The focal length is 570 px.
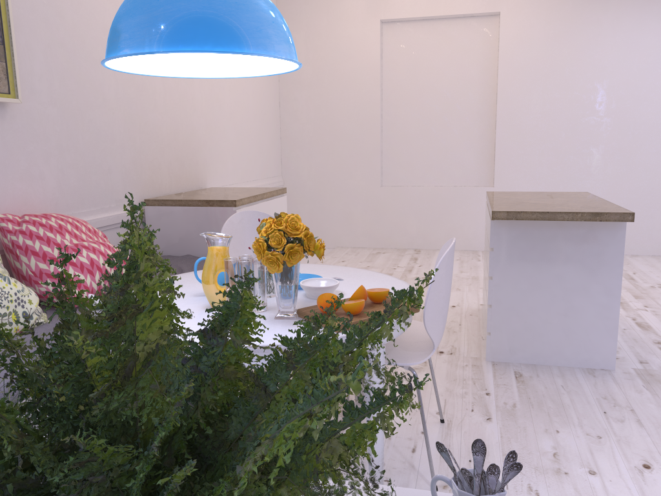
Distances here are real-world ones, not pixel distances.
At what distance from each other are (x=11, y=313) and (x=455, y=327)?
256 centimetres

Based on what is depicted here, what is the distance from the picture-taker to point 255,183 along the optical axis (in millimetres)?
5843

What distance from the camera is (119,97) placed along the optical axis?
357 centimetres

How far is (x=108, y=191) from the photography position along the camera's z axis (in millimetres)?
3485

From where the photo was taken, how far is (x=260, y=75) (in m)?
1.91

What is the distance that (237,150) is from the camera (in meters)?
5.40

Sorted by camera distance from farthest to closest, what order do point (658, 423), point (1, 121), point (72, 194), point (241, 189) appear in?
point (241, 189)
point (72, 194)
point (1, 121)
point (658, 423)

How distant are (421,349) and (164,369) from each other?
1.83m

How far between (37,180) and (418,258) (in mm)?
3881

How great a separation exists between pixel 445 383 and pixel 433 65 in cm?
429

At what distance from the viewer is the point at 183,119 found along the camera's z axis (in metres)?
4.36

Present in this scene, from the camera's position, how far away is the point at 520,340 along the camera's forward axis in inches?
121

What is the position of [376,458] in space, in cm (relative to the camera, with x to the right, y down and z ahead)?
(15, 69, 188)

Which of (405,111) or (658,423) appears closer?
(658,423)

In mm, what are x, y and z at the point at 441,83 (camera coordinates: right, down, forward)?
(1207, -1780, 6204)

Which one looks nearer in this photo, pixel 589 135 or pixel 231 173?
pixel 231 173

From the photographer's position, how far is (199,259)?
6.90 ft

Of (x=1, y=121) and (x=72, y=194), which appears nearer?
(x=1, y=121)

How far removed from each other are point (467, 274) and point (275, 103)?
9.42ft

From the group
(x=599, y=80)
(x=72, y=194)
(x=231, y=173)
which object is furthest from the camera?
(x=599, y=80)

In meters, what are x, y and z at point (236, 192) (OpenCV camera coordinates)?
(-0.69, -0.40, 4.19)

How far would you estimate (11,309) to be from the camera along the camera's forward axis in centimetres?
213

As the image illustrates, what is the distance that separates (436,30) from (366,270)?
4.44 metres
